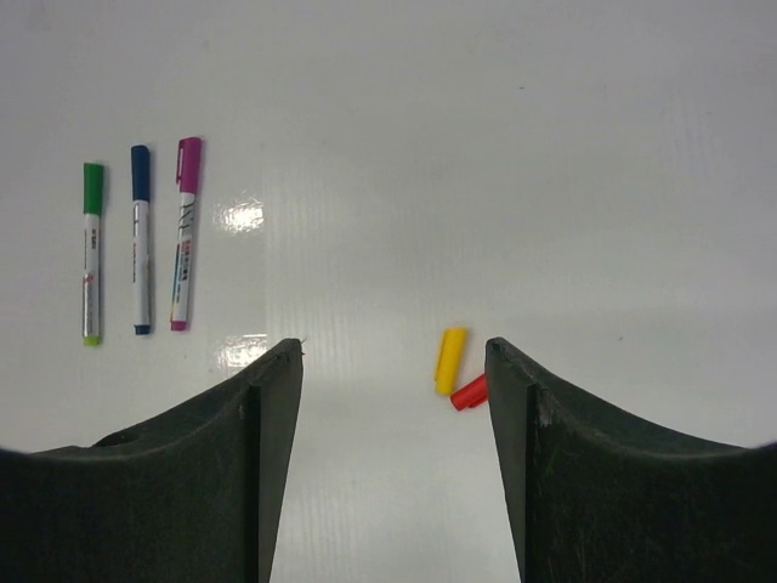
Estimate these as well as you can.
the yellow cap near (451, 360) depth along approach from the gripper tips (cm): 7.0
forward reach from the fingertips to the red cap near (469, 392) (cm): 5.3
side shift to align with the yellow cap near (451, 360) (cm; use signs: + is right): 3.4
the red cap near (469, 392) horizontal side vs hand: right
